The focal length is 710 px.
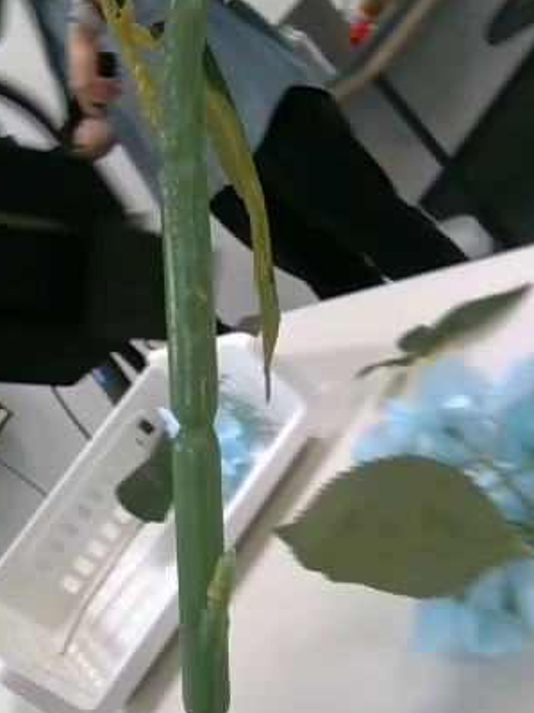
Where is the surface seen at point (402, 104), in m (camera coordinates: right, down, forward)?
(0.360, -0.673, 2.002)

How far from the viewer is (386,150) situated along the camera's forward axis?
9.475 ft

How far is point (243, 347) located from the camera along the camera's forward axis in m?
0.648

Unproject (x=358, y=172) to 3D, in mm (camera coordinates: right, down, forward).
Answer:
(188, -382, 1541)

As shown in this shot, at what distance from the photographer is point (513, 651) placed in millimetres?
360

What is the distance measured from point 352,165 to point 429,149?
627 millimetres

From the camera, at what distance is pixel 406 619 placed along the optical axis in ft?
1.402

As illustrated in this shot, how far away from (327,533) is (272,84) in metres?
1.239

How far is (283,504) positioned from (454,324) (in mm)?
218

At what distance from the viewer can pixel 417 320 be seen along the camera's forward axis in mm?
696

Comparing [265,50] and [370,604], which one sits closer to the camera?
[370,604]

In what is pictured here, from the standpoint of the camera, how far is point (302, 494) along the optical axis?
2.027 feet

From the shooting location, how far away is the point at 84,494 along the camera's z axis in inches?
31.14

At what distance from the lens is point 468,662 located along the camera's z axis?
374 millimetres

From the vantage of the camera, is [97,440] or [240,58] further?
[240,58]

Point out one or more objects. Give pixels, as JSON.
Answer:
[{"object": "stem", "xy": [193, 386]}]

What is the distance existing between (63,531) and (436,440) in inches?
21.69

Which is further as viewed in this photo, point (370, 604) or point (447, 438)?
point (370, 604)
